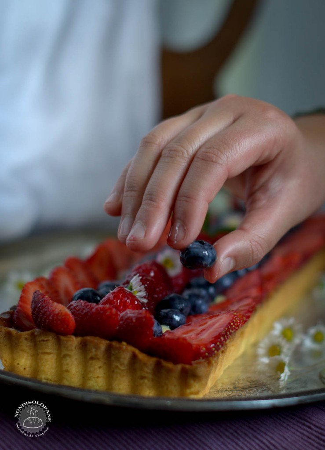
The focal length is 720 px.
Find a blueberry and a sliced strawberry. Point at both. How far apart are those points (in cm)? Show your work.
Blueberry: pixel (198, 255), depth ≈ 28.2 cm
Sliced strawberry: pixel (197, 338), depth ≈ 28.5 cm
Offset in the image plane ≈ 3.3 cm
Depth offset = 28.5 - 28.2 = 0.3 cm
Distance = √(offset in the image plane² + depth offset²) = √(3.3² + 0.3²) = 3.3 cm
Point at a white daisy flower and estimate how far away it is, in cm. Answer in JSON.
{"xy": [273, 347], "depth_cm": 33.0}
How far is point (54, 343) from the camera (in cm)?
28.5
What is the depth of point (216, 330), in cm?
29.1
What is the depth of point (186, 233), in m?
0.279
